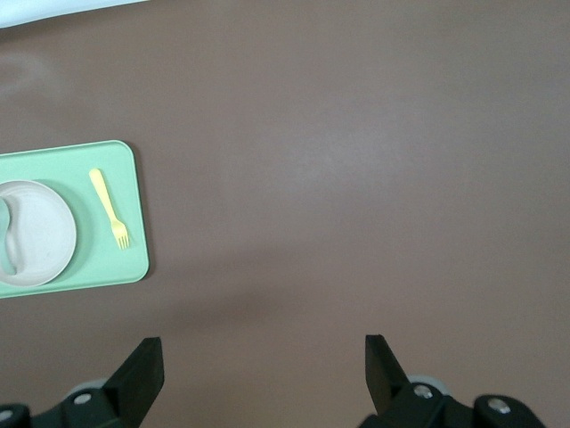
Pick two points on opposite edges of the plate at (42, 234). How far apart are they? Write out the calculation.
True span ~ 19.2 cm
Edge pixels: (38, 182), (38, 284)
Span in pixels = 284 - 182 = 102 px
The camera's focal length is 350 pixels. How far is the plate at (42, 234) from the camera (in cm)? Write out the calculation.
Distance = focal length * true span / span in pixels = 350 * 19.2 / 102 = 65.9 cm
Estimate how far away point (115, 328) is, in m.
0.655
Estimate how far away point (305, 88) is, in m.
0.629
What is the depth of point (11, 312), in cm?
65.5
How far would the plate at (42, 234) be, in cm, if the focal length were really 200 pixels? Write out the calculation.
Distance = focal length * true span / span in pixels = 200 * 19.2 / 102 = 37.6 cm
